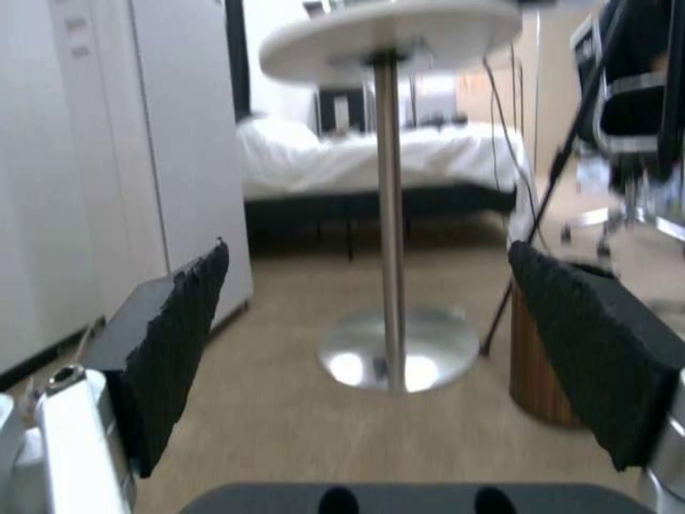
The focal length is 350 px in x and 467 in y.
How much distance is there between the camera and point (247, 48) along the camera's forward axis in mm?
3060

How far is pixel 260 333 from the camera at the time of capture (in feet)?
4.55

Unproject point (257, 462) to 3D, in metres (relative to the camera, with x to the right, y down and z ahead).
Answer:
(-0.197, 0.354, 0.795)

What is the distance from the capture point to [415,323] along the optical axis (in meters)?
1.31

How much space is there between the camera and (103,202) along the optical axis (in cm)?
109.3

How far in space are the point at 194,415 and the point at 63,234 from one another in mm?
885

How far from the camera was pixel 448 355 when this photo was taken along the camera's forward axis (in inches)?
42.59

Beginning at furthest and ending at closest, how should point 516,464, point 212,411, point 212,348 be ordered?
point 212,348 → point 212,411 → point 516,464

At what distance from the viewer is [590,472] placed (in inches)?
27.01

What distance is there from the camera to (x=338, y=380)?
3.439ft

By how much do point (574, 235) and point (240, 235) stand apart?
2.02 m

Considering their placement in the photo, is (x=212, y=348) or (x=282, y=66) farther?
(x=212, y=348)

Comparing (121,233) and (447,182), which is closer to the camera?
(121,233)

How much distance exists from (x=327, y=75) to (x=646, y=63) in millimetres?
1648

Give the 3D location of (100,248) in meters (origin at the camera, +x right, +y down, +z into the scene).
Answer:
(-0.793, -0.025, 1.123)

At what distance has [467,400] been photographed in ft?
3.00

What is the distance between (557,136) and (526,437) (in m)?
5.14

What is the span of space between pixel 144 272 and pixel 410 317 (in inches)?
37.37

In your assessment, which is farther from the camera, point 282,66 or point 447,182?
point 447,182

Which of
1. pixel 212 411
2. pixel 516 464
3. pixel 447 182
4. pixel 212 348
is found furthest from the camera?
pixel 447 182

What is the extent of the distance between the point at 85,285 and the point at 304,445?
3.901ft

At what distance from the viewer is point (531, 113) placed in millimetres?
4973

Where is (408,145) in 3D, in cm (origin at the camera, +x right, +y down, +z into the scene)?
(38.2, -49.7, 202.7)
